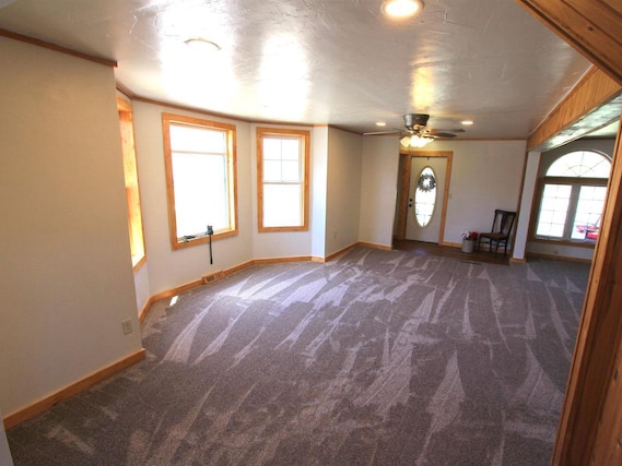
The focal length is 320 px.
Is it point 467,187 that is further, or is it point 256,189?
point 467,187

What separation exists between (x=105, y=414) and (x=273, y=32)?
2.52 metres

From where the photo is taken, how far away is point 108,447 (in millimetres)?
1884

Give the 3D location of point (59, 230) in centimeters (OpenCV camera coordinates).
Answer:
(-161, -1, 209)

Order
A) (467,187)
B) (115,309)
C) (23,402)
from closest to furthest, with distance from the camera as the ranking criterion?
1. (23,402)
2. (115,309)
3. (467,187)

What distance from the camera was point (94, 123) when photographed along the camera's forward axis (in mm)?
2198

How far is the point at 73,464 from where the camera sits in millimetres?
1783

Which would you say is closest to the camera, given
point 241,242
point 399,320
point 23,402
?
point 23,402

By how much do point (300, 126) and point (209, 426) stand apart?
4203mm

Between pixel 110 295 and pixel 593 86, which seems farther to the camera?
pixel 110 295

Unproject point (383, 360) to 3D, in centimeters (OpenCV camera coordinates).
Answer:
(63, 111, 279)

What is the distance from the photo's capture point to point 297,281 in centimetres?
463

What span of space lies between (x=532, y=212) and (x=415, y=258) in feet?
8.11

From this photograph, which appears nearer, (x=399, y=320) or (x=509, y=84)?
(x=509, y=84)

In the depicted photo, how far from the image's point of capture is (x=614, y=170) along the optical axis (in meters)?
1.19

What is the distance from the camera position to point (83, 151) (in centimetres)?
216

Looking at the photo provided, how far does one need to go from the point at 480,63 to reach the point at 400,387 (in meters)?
2.28

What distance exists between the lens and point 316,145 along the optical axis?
5.17m

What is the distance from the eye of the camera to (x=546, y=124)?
3.81m

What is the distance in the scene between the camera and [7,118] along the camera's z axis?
1.81 m

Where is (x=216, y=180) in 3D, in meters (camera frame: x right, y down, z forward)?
(-1.31, -0.74, 4.54)

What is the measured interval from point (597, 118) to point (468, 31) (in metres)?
1.52

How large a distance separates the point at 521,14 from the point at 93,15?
1885 mm
